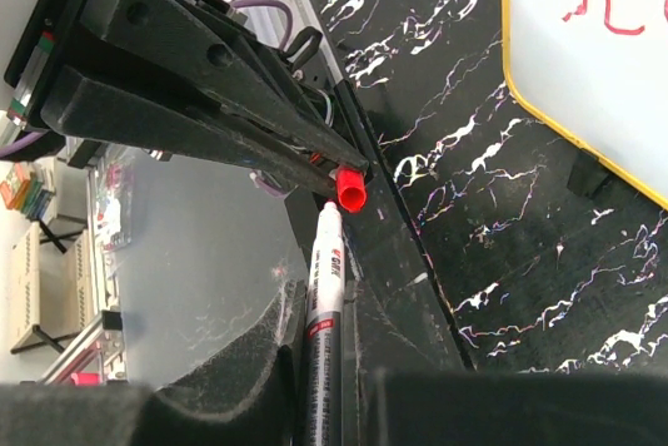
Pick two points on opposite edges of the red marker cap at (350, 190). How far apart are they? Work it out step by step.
Actual size ≈ 1.8 cm
Edge pixels: (350, 169), (350, 212)
Size in the image = 212 − 169 = 43 px
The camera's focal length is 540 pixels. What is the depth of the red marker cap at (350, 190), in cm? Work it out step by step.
Depth = focal length × actual size ÷ size in the image = 540 × 1.8 ÷ 43 = 22.6 cm
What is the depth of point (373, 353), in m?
0.089
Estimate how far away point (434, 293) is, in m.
0.439
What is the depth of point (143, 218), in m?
0.820
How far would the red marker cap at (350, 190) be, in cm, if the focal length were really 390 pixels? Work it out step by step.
Depth = focal length × actual size ÷ size in the image = 390 × 1.8 ÷ 43 = 16.3 cm
